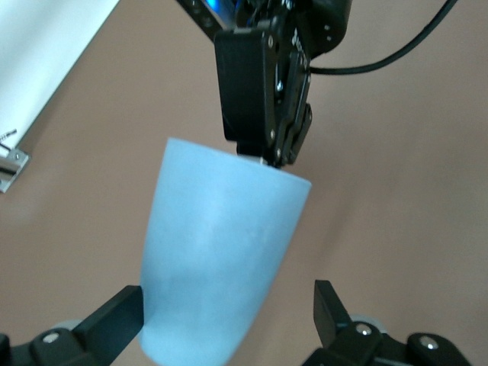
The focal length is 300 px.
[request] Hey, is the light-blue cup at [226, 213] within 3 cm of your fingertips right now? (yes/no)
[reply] no
